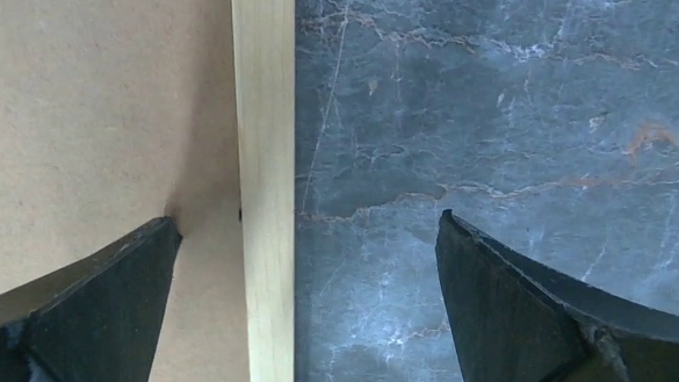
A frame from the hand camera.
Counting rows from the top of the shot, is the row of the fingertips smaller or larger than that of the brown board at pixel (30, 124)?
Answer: larger
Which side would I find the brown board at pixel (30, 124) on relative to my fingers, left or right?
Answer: left
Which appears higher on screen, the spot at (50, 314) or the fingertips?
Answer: the fingertips
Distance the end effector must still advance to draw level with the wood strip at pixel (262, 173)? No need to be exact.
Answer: 0.01m
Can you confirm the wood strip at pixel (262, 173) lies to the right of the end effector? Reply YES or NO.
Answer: NO
